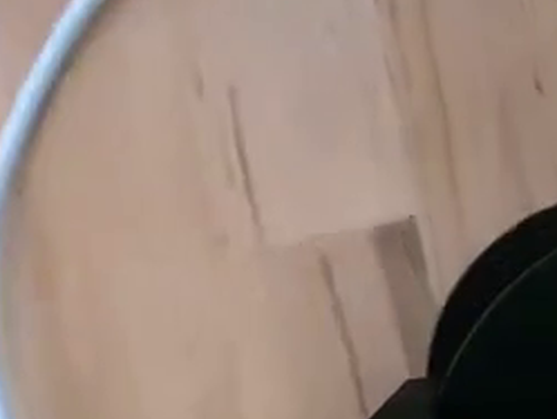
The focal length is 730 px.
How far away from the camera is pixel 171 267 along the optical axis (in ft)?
0.538

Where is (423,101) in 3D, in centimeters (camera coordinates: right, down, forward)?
(3.0, -2.2, 15.0)

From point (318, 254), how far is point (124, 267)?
0.144 feet

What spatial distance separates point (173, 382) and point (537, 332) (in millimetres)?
91

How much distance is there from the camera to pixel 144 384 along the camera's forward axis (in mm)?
162

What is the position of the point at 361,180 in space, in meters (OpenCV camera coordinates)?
(0.017, -0.006, 0.152)

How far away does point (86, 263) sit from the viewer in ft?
0.563

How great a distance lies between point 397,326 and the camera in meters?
0.144

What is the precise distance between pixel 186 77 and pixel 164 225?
0.107 feet

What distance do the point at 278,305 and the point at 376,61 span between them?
55 mm

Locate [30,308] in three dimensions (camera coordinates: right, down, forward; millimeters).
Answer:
(-53, 22, 175)

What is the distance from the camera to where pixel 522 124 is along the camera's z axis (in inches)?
5.57

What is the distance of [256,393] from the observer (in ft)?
0.500

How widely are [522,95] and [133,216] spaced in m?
0.087

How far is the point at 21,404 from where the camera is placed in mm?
172

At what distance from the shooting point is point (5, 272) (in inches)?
7.03

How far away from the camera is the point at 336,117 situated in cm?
15.6

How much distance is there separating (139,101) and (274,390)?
70 mm
